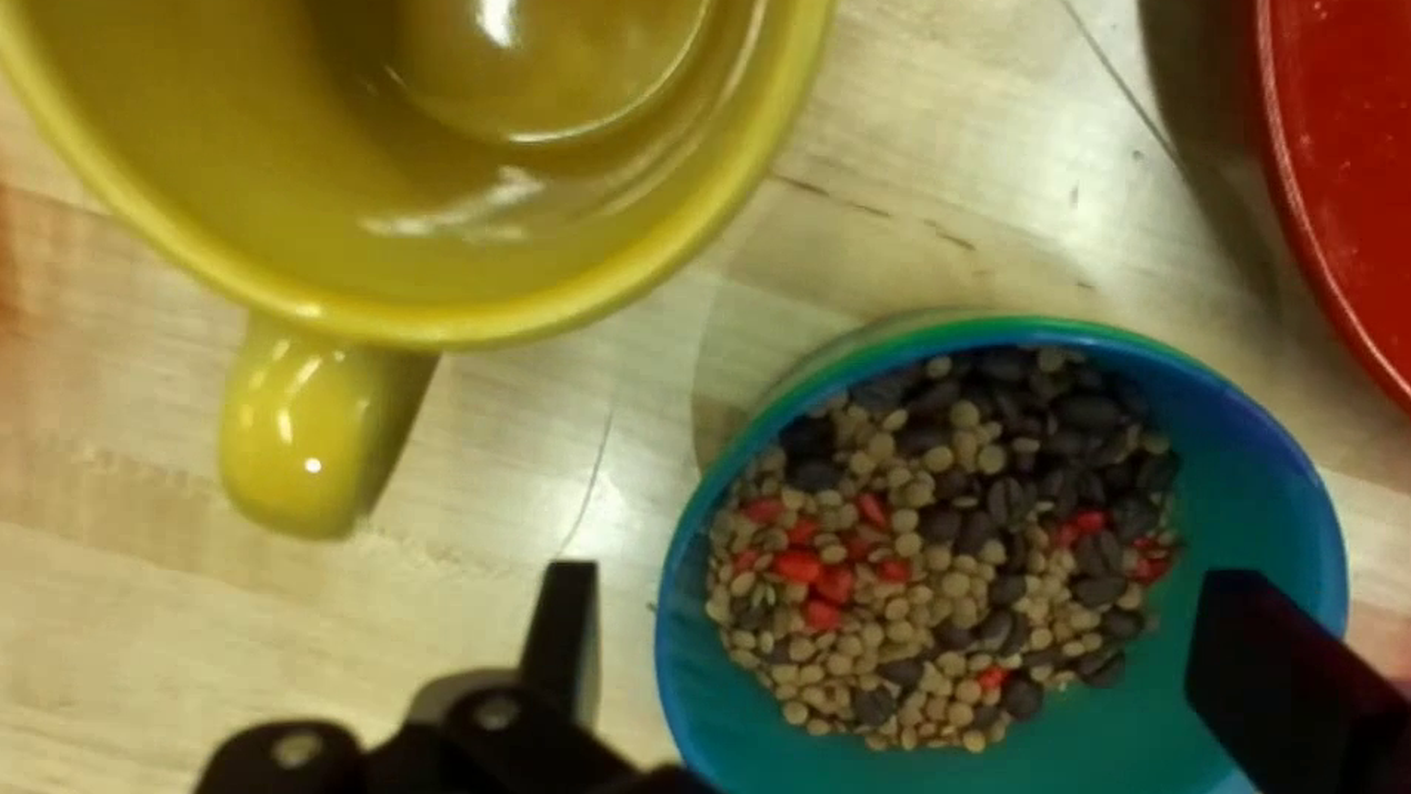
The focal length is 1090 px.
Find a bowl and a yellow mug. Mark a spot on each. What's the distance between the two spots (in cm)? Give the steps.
Bowl: pixel (1109, 778), depth ≈ 21.8 cm
Yellow mug: pixel (433, 144), depth ≈ 19.4 cm
Difference across the image ≈ 17.7 cm
Depth difference = 21.8 - 19.4 = 2.4 cm
Total distance = sqrt(difference across the image^2 + depth difference^2) = sqrt(17.7^2 + 2.4^2) = 17.9 cm
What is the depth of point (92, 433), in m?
0.238
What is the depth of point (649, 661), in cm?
26.1
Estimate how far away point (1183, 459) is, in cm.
21.1
